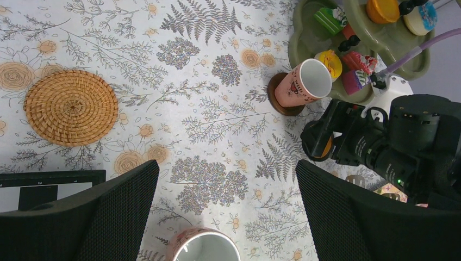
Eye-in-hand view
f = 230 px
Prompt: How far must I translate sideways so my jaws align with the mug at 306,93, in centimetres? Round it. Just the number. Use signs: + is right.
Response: 12

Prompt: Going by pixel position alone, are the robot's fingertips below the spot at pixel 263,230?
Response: no

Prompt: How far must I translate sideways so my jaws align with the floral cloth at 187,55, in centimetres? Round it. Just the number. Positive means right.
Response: -7

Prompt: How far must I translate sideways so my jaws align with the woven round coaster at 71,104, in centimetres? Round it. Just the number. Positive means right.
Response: -21

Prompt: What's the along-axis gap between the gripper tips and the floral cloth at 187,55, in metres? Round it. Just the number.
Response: 0.28

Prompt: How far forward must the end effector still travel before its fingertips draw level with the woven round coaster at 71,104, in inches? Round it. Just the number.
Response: 6

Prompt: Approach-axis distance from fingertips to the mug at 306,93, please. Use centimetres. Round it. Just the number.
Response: 20

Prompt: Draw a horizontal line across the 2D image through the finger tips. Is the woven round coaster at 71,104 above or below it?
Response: above

